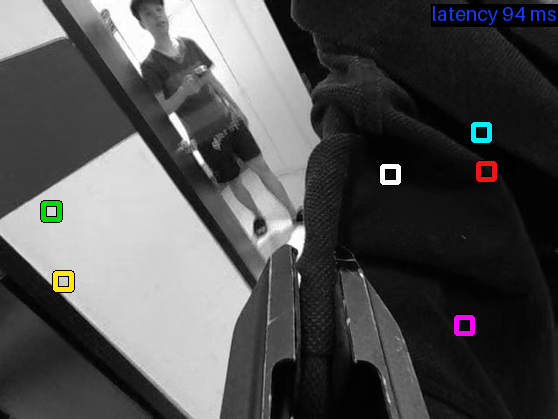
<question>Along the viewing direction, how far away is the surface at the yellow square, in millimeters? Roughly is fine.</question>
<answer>658 mm</answer>
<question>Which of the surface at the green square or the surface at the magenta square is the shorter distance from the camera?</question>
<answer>the surface at the magenta square</answer>
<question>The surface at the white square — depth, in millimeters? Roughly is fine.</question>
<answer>105 mm</answer>
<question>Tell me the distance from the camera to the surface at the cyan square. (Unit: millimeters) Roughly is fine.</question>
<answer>99 mm</answer>
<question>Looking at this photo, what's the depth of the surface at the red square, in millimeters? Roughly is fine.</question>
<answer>96 mm</answer>
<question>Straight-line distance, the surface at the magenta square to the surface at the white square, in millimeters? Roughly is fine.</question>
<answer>52 mm</answer>
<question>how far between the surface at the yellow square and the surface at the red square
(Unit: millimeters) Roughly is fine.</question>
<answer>739 mm</answer>
